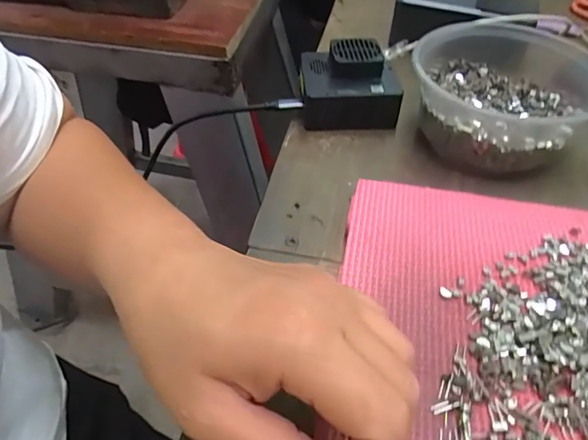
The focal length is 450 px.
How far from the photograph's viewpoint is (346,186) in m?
0.328

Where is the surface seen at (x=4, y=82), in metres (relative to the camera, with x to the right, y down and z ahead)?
(-0.157, -0.075, 0.247)

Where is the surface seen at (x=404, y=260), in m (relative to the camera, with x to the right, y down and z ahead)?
(0.064, 0.023, 0.264)

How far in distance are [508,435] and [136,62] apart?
0.570m

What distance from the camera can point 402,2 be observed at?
1.466 ft

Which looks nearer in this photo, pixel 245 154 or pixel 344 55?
pixel 344 55

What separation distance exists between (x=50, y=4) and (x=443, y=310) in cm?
62.5

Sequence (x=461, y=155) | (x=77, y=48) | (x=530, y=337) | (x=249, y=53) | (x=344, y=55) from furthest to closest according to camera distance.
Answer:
1. (x=249, y=53)
2. (x=77, y=48)
3. (x=344, y=55)
4. (x=461, y=155)
5. (x=530, y=337)

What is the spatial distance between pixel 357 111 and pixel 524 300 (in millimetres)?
191

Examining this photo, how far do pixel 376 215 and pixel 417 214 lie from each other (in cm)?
2.7

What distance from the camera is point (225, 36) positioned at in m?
0.561

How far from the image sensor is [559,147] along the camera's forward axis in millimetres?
317

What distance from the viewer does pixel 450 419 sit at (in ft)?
0.670

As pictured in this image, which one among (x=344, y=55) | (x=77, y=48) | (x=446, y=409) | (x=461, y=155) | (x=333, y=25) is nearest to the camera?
(x=446, y=409)

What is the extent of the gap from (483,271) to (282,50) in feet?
2.245

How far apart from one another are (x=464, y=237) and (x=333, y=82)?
0.547 feet

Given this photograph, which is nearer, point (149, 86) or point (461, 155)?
point (461, 155)

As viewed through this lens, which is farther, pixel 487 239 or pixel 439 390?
pixel 487 239

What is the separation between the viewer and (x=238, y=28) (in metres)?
0.573

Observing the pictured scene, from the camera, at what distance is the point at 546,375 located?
21.5cm

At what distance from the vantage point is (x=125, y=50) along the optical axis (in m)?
0.571

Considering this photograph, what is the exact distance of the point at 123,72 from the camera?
60.0 centimetres

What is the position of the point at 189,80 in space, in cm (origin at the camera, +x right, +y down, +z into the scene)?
(-13.5, -18.0, 58.7)
